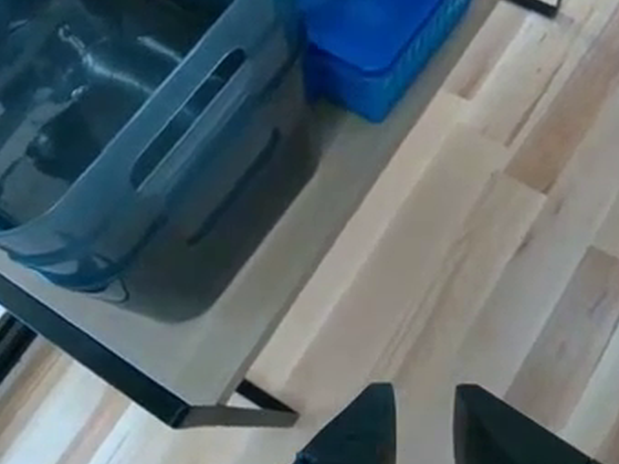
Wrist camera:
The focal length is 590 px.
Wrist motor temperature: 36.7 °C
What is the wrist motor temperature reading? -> 36.7 °C
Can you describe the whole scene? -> The camera looks down at a pale surface with a black metal frame, holding a translucent blue-grey tub and part of a bright blue container. Light wood planks cover the floor beside it. Two dark gripper fingers reach in from the bottom edge.
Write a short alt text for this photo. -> Translucent and bright blue plastic containers on a low surface above a wood-plank floor, with dark gripper fingers at the bottom edge.
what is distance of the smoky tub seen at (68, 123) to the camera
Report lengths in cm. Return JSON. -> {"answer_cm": 31.3}
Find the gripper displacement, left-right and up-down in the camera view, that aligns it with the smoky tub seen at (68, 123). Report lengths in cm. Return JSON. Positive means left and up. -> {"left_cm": 17.7, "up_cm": 4.2}
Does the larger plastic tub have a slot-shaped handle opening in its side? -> Yes, it does.
